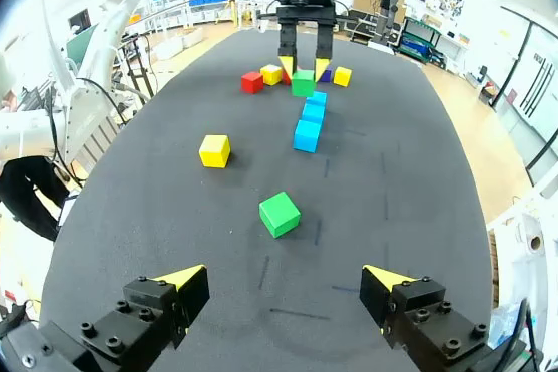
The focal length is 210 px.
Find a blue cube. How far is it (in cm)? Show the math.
Position in the image: (307, 133)
Opposite edges: (303, 151), (309, 121)
Apparent span = √((309 - 303)² + (151 - 121)²) = 31 px
Real span ≈ 4.2 cm
Distance = focal length · real span / apparent span = 210 · 4.2 / 31 = 28.5 cm
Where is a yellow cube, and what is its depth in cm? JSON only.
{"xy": [215, 148], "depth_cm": 24.1}
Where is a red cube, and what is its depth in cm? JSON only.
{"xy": [252, 80], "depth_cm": 33.4}
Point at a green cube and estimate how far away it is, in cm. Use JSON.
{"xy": [304, 83], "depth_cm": 26.2}
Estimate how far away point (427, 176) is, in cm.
28.4
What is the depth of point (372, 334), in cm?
17.1
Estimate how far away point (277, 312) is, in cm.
18.1
